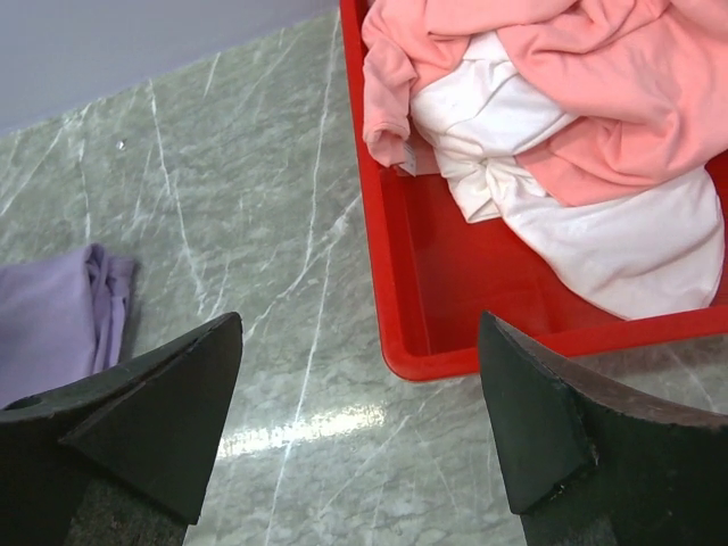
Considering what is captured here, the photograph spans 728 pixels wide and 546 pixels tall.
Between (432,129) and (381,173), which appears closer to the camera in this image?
(381,173)

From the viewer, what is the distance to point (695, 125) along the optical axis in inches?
11.05

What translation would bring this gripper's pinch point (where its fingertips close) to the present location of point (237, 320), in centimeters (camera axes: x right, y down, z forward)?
(-4.0, -0.2, -0.1)

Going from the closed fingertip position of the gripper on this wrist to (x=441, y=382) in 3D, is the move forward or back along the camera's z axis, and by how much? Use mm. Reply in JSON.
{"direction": "forward", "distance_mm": 171}

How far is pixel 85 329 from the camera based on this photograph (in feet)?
1.376

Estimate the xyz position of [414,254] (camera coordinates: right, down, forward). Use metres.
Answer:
(0.033, -0.013, 0.355)

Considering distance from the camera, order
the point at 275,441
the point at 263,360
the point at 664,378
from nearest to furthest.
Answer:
the point at 664,378
the point at 275,441
the point at 263,360

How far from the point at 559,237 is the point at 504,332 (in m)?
0.222

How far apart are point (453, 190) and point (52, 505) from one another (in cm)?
33.0

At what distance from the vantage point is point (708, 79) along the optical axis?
0.910ft

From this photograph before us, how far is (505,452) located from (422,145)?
1.009 feet

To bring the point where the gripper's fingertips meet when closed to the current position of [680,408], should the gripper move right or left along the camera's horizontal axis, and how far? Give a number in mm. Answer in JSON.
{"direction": "right", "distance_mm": 57}

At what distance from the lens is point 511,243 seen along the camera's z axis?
340mm

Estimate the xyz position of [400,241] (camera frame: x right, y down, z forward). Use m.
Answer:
(0.021, -0.021, 0.328)

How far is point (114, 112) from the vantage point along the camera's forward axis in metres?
0.526

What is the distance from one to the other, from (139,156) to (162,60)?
124 millimetres

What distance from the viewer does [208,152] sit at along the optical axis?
46.1cm

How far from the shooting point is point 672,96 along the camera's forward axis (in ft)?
0.928

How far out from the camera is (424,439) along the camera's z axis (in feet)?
1.015

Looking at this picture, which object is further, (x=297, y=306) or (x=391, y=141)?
(x=297, y=306)

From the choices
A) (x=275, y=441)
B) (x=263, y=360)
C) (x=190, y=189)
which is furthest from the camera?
(x=190, y=189)

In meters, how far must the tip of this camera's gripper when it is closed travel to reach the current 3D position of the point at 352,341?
0.203

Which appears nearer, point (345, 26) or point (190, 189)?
point (345, 26)

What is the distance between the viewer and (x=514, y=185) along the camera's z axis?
33.3cm

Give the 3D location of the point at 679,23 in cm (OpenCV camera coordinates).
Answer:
(19.7, -15.9, 28.4)

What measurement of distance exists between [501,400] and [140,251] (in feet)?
1.361
